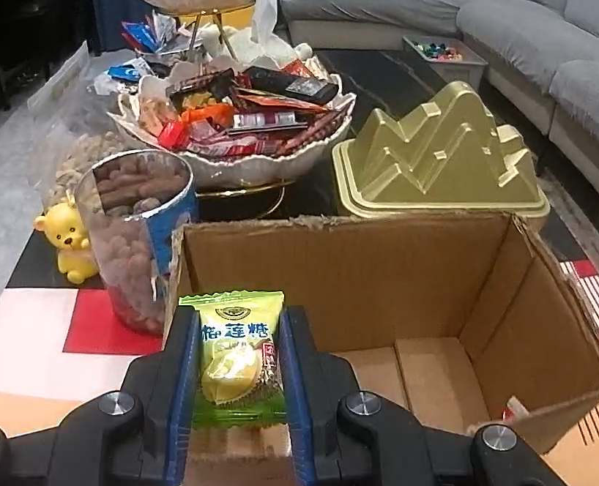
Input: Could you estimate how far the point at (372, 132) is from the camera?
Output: Around 15in.
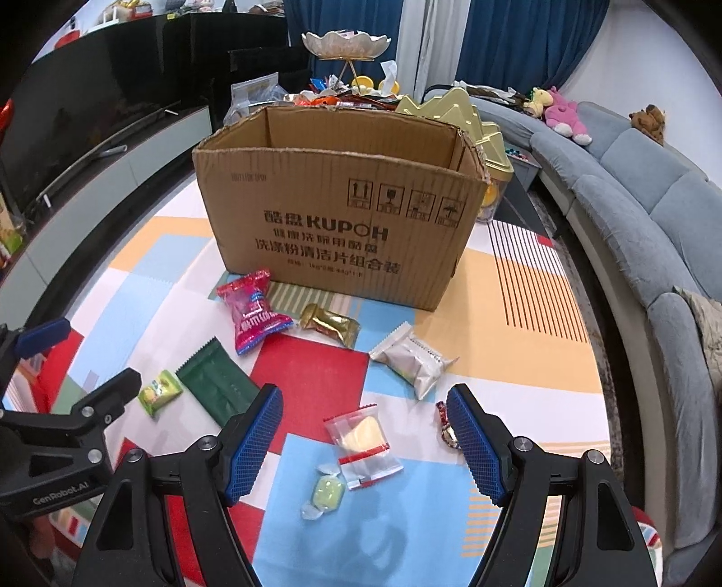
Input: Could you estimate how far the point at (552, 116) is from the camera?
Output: Around 56in.
